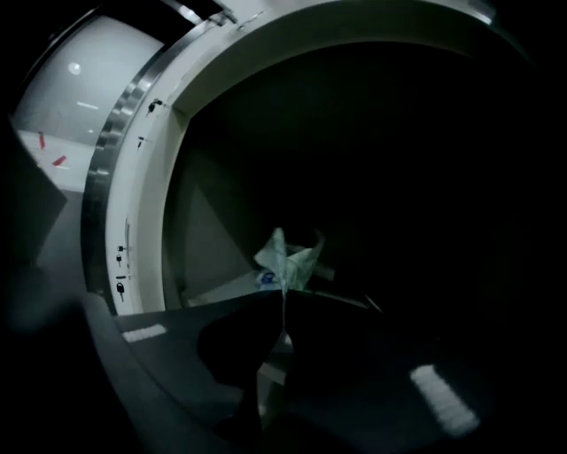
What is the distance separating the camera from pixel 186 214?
4.72 inches

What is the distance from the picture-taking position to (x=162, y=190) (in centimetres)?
8.9

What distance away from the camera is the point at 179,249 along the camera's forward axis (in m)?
0.113

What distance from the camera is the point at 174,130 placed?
8.6 cm

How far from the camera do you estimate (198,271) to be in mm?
137

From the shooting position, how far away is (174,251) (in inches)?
4.23

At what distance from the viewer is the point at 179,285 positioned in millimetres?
111

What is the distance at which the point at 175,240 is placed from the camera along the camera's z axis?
0.359ft
